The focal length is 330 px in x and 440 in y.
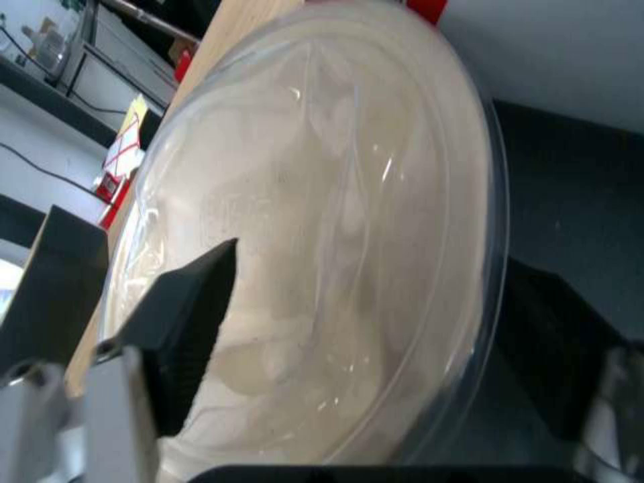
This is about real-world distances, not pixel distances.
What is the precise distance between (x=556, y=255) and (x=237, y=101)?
16.4 centimetres

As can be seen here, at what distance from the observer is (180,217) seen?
190mm

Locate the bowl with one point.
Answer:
(322, 255)

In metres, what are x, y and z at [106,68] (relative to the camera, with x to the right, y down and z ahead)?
(-0.848, -0.505, 1.261)

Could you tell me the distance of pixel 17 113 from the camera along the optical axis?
796 millimetres

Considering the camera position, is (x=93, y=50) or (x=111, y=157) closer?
(x=111, y=157)

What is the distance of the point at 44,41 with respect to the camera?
1208 mm

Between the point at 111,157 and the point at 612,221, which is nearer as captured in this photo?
the point at 612,221

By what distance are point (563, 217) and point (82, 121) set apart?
3.838 feet

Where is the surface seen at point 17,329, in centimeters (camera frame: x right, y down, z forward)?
(-36.2, 7.9, 38.2)

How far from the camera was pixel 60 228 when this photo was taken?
404 mm

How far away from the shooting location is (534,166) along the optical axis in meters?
0.122

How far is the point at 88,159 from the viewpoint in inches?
35.74

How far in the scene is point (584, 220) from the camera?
10.6cm

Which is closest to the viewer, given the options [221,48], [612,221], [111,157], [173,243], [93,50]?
[612,221]

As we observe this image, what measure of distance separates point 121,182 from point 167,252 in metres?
0.759

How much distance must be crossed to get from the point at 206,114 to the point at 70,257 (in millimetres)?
320

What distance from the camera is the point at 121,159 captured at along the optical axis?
87.0 cm
